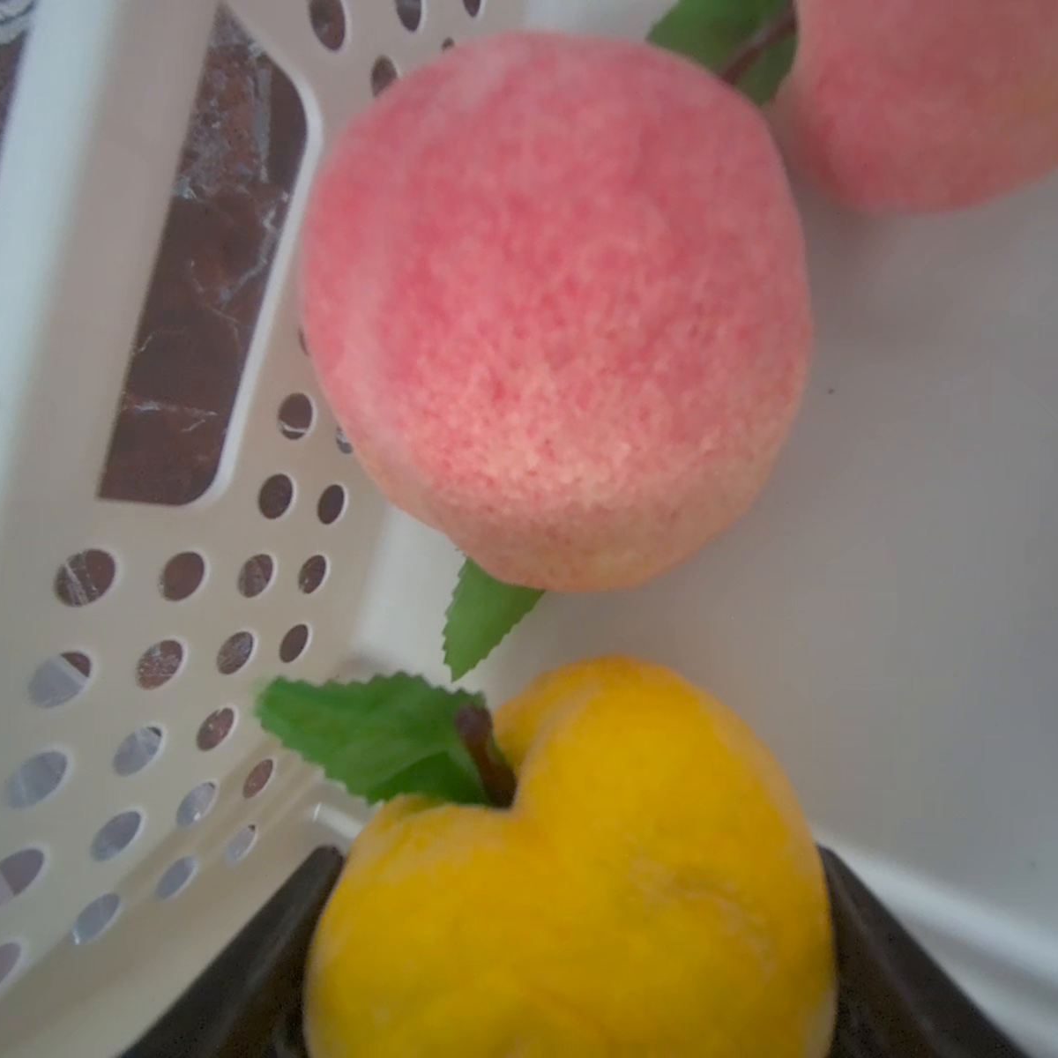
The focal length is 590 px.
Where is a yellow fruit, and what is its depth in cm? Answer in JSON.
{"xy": [636, 916], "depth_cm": 6.5}
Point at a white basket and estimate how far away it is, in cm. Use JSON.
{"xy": [1018, 614], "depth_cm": 10.6}
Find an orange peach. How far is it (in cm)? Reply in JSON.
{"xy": [554, 288], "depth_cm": 6.3}
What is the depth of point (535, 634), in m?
0.133
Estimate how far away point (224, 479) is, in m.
0.100
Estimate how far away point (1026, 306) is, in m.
0.106
